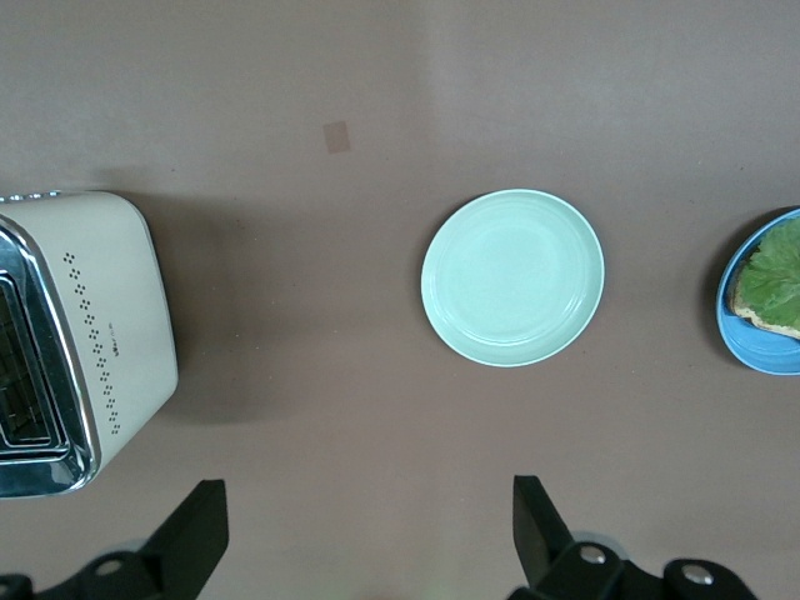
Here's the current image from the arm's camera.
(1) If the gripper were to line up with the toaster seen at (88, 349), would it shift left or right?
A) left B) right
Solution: A) left
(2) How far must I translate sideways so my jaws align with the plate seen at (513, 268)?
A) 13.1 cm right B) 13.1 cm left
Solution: A) 13.1 cm right
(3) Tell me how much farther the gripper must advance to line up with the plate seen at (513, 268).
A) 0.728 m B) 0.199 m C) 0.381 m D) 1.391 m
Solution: C) 0.381 m
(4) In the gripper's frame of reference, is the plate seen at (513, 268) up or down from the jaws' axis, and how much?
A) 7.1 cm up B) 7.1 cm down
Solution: A) 7.1 cm up
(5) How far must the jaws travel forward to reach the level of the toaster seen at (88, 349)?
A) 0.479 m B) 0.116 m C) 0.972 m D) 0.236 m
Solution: D) 0.236 m
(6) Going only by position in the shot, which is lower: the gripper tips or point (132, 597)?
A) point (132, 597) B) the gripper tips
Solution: A) point (132, 597)
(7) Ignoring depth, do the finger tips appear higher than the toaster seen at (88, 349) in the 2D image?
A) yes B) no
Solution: B) no
